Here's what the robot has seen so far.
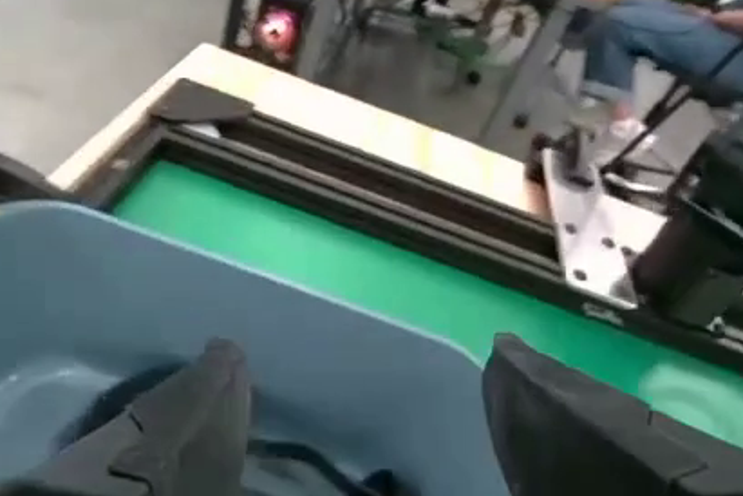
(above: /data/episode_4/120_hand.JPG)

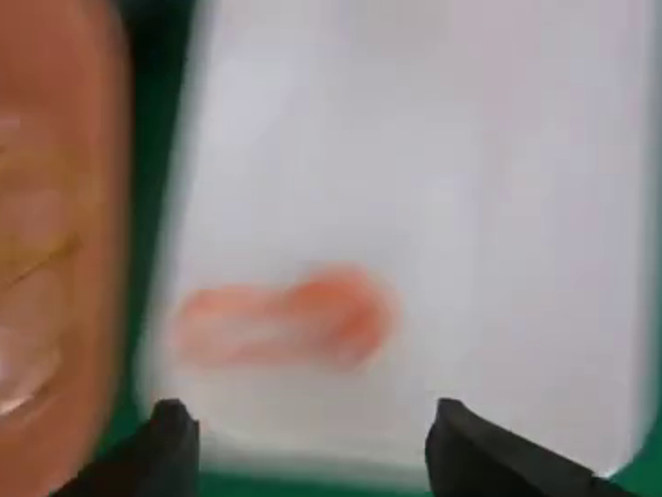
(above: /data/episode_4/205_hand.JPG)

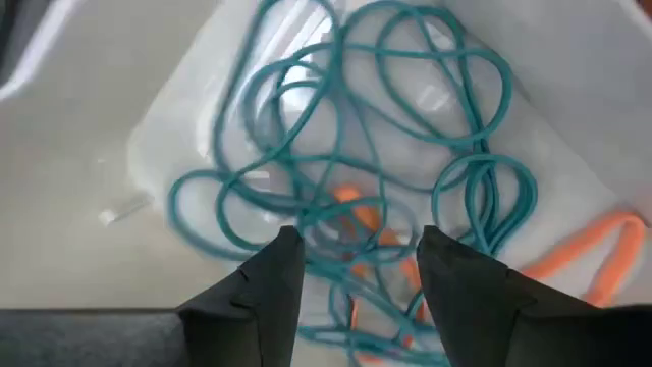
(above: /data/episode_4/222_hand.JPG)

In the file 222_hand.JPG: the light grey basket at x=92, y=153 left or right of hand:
left
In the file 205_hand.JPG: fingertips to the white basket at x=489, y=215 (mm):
179
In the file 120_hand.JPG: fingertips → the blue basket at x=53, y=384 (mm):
175
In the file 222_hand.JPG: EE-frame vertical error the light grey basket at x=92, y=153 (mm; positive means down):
-25
